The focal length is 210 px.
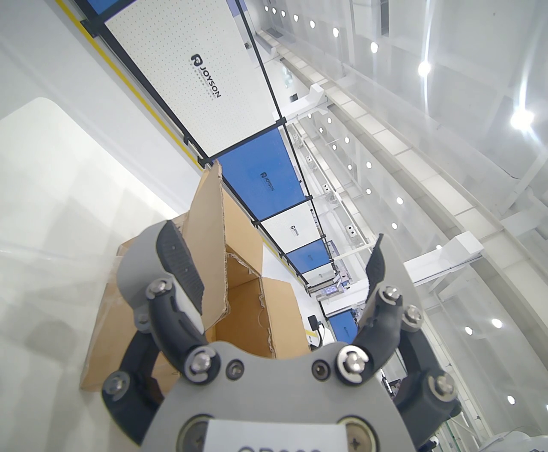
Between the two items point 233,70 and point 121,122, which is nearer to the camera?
point 121,122

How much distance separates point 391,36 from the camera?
7.500 metres

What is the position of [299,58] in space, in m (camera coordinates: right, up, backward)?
(1.139, 9.535, -11.244)

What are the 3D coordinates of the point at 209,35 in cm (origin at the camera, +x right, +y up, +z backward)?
(-59.9, 162.0, -164.5)

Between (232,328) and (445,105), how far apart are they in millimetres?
9844

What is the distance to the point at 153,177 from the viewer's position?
1559 mm

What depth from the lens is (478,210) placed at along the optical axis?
639.8cm

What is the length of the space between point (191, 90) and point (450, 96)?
8.789 metres

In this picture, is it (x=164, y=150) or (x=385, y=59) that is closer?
(x=164, y=150)

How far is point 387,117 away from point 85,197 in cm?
1133.7

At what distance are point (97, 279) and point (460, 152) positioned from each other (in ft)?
32.191

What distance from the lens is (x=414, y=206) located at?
8095 millimetres

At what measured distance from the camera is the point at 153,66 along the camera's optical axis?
5.561ft

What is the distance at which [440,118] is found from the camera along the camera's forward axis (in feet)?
23.599

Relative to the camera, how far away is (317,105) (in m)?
10.147

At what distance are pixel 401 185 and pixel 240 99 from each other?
320.57 inches

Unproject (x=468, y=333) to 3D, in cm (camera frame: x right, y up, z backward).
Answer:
(700.9, -399.1, -704.5)

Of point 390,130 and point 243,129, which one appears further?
point 390,130

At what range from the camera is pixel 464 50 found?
17.900 feet

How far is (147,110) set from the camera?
5.948 feet

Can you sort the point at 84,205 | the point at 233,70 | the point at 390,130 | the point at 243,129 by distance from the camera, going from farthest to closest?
the point at 390,130 → the point at 243,129 → the point at 233,70 → the point at 84,205

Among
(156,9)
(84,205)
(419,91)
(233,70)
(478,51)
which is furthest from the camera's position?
(419,91)

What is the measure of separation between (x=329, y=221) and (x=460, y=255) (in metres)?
5.125
